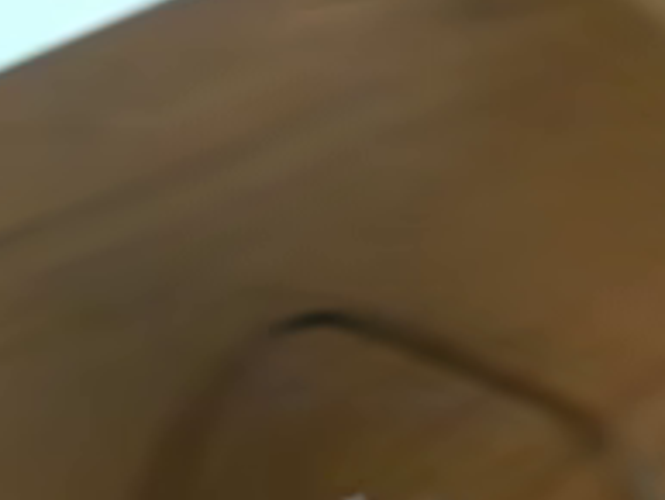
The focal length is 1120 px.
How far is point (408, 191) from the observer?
493 millimetres

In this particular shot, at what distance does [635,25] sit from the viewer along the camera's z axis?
56.5 centimetres

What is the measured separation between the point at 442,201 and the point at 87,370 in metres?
0.167

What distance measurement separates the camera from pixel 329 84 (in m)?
0.535

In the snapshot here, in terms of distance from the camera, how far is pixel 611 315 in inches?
17.78

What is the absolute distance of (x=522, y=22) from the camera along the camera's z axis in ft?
1.858

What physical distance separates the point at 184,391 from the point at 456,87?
0.204 meters

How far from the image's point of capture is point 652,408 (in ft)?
1.390

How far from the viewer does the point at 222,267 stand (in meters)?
0.466

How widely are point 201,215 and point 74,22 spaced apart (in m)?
0.138

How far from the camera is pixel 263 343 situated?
44.2 cm

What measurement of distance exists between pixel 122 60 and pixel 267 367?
0.191 metres

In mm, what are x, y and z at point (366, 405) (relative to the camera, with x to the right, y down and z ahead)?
(14, 59, 424)

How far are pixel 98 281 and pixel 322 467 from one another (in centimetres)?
12.4

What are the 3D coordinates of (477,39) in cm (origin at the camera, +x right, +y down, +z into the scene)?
(7.3, -10.5, 55.6)

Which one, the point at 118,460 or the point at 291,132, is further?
the point at 291,132

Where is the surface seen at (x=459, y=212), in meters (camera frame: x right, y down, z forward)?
(0.056, -0.016, 0.485)

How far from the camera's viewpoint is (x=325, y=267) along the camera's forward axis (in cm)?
46.6

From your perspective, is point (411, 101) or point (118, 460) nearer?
point (118, 460)

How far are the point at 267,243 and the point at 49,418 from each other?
0.115 m
